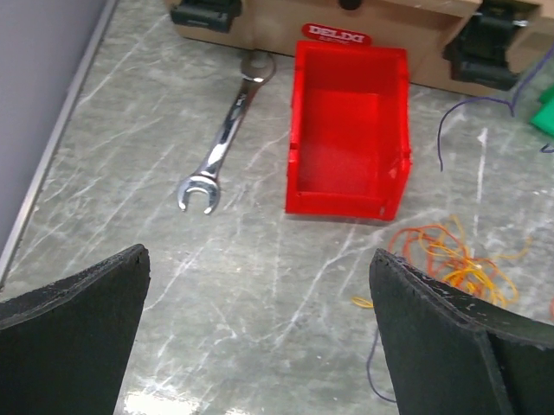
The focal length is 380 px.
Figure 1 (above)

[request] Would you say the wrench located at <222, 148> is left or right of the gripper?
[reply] Left.
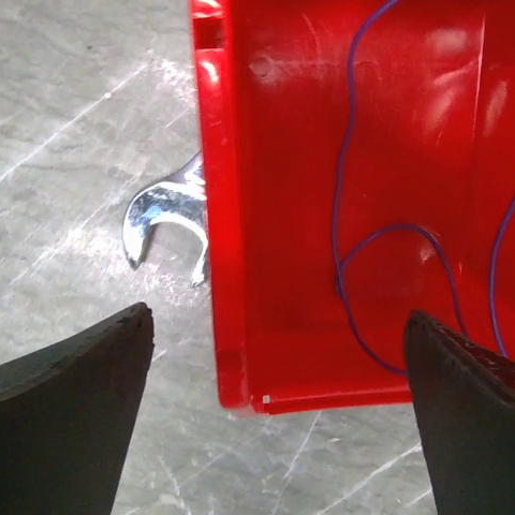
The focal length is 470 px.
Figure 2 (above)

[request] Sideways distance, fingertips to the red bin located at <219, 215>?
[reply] Left by 0.017 m.
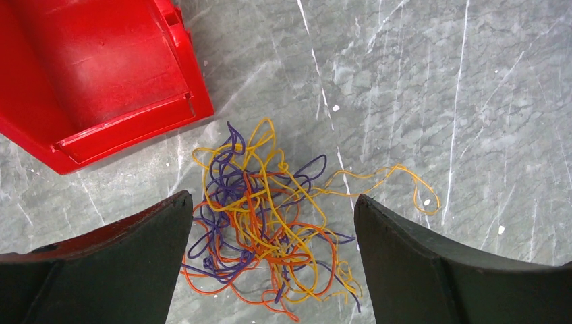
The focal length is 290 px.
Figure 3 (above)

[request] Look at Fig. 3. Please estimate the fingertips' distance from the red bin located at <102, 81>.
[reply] Roughly 0.190 m.
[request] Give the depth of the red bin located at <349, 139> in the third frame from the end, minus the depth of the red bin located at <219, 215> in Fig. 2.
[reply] 0.322 m.
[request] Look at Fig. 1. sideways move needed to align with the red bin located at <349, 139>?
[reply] Right by 0.094 m.
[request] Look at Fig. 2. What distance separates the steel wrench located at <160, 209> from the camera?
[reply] Roughly 0.205 m.
